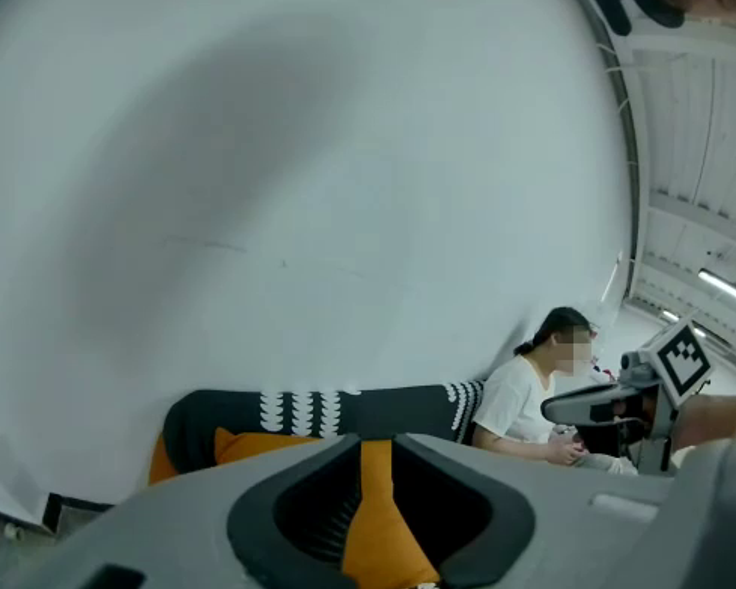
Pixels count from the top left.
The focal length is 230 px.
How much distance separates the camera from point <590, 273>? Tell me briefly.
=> Maybe 1.257 metres.
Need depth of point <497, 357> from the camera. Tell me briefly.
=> Roughly 0.886 metres.
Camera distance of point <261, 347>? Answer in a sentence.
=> I'd estimate 0.401 metres.
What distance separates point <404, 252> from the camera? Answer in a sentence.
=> It's about 0.479 metres away.
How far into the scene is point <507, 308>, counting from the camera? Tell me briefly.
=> Somewhere near 0.773 metres.
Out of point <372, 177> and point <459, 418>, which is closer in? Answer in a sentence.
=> I'd say point <372, 177>.
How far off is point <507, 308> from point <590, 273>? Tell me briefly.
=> About 1.222 metres, straight-line.
